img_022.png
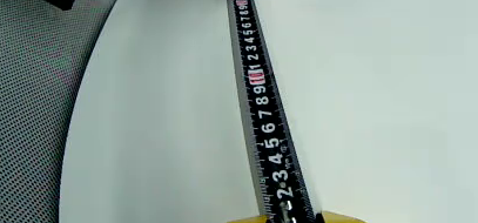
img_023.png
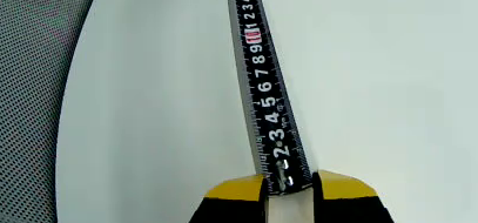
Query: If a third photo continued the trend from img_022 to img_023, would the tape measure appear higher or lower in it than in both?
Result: higher
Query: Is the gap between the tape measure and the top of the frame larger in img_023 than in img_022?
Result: no
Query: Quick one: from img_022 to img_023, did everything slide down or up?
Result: up
